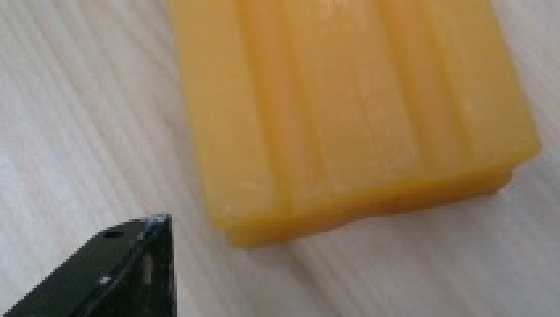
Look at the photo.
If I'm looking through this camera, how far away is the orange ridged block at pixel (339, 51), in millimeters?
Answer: Maybe 132 millimetres.
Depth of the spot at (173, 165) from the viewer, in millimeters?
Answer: Its depth is about 157 millimetres.
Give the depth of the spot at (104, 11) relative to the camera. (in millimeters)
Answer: It's roughly 174 millimetres from the lens.
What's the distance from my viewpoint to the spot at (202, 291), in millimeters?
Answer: Around 147 millimetres.
